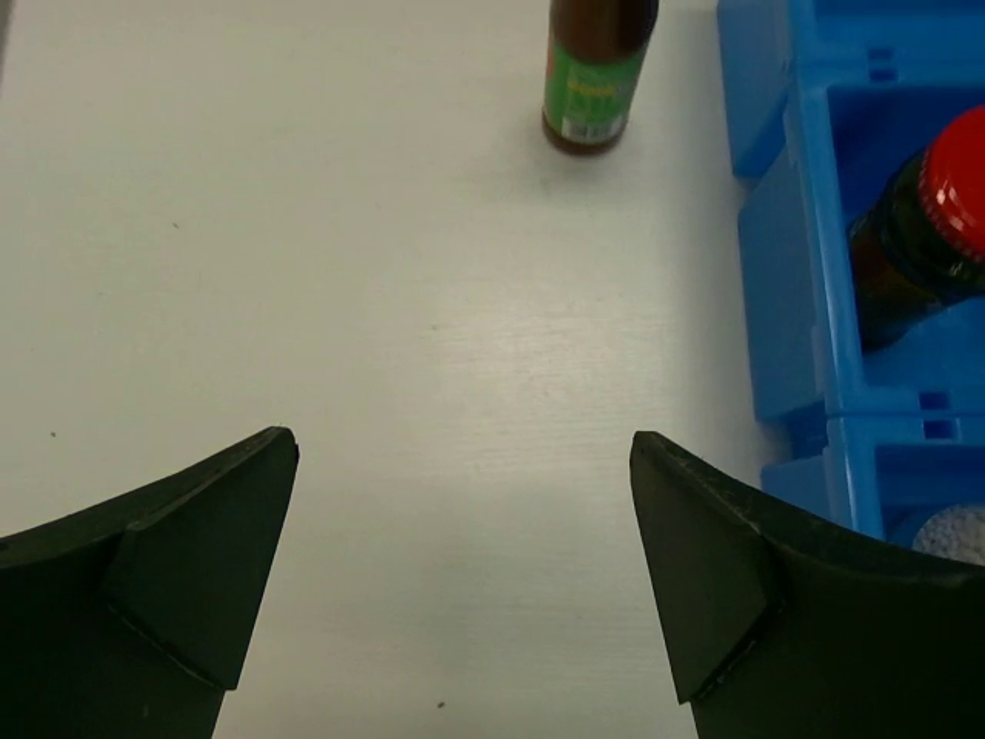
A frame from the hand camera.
How far must you still advance to be level with the blue bin at <890, 57>, in metres? Number only. 0.188
How much left-right adjustment before the fingers are lined up with the blue bin at <890, 57>, in metres? 0.180 right
